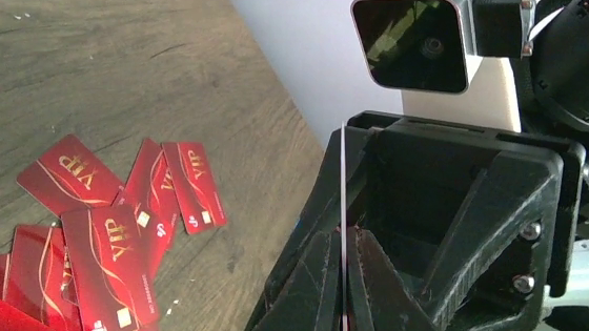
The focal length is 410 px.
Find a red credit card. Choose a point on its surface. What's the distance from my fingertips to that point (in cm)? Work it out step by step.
Where the fingertips would meet: at (343, 255), depth ≈ 9.5 cm
Red credit card: at (68, 180), depth ≈ 28.1 cm
Ahead = object depth − fingertip depth = 28.1 − 9.5 = 18.6 cm
Right of the fingertips ≈ -18.8 cm
Down from the fingertips ≈ 1.7 cm
Total distance = √(ahead² + right² + down²) = √(18.6² + (-18.8)² + 1.7²) = 26.5 cm
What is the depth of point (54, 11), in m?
0.334
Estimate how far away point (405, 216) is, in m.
0.180
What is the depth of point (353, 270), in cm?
7.3
